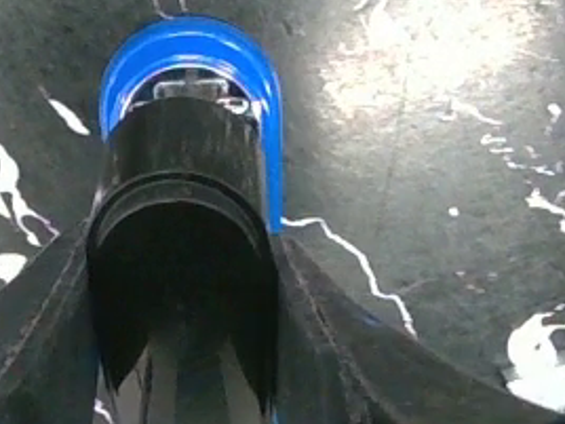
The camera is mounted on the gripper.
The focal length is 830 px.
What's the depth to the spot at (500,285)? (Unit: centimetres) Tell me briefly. Relative to the camera, the spot at (500,285) sits at a depth of 19.5 centimetres.
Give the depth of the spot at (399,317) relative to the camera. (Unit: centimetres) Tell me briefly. In camera coordinates, the spot at (399,317) has a depth of 19.7 centimetres.
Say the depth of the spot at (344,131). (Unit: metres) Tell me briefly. Along the camera's viewing axis, the spot at (344,131) is 0.177 metres out.
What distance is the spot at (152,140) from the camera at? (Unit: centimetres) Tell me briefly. The spot at (152,140) sits 12.8 centimetres from the camera.
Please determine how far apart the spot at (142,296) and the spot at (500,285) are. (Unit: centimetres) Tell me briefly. Measured point to point, the spot at (142,296) and the spot at (500,285) are 10.0 centimetres apart.
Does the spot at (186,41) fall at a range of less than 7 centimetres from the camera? no
